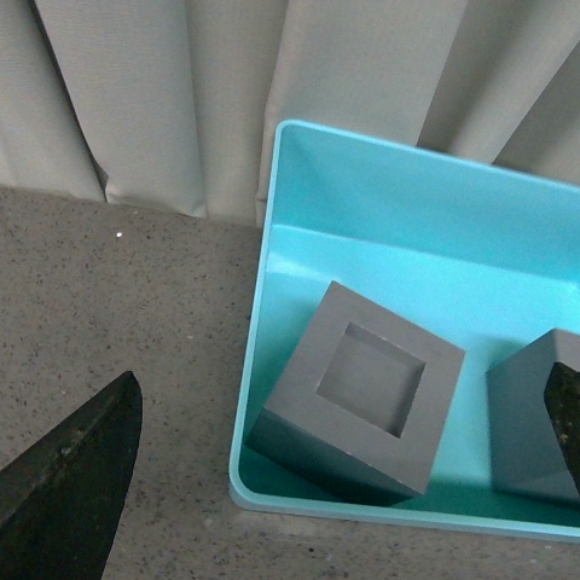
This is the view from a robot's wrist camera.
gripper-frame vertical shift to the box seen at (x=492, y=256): 11.4cm down
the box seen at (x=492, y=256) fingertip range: 36.7cm
